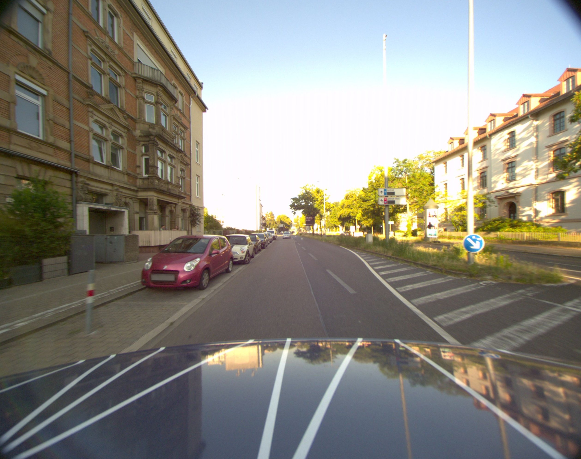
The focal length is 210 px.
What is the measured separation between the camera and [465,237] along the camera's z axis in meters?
25.5

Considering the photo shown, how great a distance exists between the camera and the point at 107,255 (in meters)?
8.92

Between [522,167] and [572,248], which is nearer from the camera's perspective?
[572,248]

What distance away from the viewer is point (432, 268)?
764 centimetres

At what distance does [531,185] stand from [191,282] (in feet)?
110

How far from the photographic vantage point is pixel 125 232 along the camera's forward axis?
1240 centimetres

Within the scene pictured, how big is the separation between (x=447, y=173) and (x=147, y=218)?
42823 millimetres

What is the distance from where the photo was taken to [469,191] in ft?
84.6

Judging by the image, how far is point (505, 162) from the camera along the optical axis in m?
25.3

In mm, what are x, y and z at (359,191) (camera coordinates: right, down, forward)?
(21245, -11718, 65549)

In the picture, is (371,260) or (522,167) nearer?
(371,260)

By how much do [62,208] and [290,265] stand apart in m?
8.26

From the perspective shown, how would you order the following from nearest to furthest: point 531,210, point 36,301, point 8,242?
point 36,301, point 8,242, point 531,210

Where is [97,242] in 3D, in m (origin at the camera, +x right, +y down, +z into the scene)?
(-8.24, 0.59, 8.93)

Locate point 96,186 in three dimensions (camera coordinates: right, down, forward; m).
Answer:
(-10.29, -2.27, 11.12)

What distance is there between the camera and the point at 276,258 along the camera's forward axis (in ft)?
42.3

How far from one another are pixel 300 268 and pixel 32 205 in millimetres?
8523

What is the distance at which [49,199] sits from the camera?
6186 millimetres

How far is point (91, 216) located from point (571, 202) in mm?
37948

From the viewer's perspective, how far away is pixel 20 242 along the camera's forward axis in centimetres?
554

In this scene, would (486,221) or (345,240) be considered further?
(486,221)

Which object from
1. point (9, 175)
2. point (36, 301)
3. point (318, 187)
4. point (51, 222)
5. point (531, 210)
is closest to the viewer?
point (36, 301)

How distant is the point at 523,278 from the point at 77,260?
13632 millimetres
